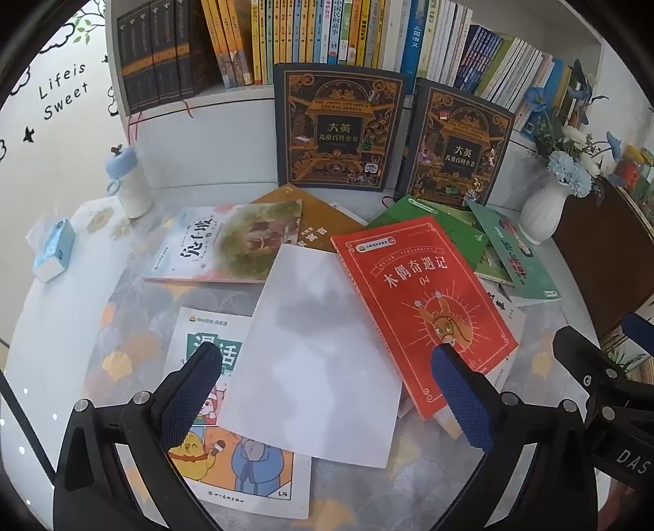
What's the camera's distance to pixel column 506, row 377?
About 8.9 in.
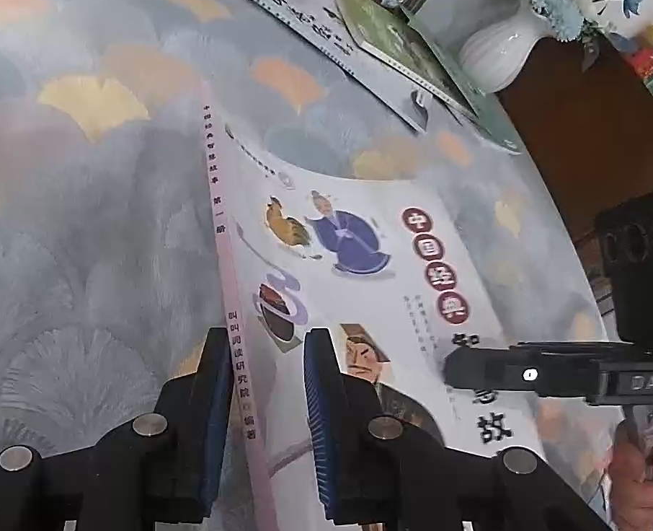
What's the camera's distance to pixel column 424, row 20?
About 24.4 in.
